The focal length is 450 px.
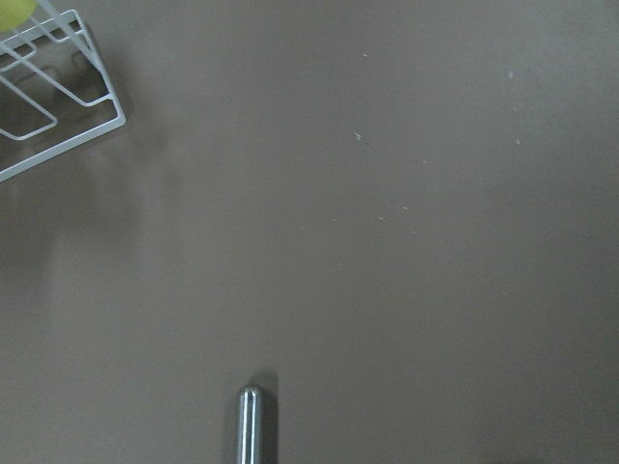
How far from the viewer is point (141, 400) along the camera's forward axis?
1.318 ft

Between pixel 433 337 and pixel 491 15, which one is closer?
pixel 433 337

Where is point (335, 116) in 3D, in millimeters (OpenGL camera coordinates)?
(25, 116, -442)

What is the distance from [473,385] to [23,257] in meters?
0.431

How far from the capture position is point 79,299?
417 mm

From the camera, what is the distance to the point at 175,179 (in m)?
0.434

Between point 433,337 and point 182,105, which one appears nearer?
point 433,337

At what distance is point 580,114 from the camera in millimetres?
440

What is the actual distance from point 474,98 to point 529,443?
0.323 m

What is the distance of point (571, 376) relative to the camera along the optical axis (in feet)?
1.313

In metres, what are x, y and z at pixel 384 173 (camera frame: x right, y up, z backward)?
(0.072, 0.059, -0.433)

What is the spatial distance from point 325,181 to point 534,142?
0.677 feet

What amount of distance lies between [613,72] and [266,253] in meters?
0.390

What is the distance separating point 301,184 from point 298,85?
101mm

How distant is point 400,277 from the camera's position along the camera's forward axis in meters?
0.417

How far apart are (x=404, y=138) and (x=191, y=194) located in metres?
0.214

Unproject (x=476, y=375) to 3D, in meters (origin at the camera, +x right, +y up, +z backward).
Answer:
(0.149, -0.126, -0.402)

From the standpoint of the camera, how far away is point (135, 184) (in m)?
0.434

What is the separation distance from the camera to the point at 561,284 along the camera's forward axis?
41.4 cm

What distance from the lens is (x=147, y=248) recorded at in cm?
42.4
